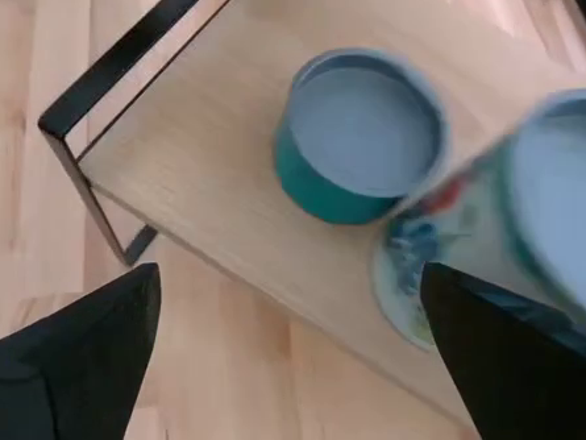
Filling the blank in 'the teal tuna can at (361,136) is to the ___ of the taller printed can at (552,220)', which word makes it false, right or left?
right

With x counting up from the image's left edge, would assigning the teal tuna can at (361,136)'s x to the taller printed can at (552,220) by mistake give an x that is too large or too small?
too small

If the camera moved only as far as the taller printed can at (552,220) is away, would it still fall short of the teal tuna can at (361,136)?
yes

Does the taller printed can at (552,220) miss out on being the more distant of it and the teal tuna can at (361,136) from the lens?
yes

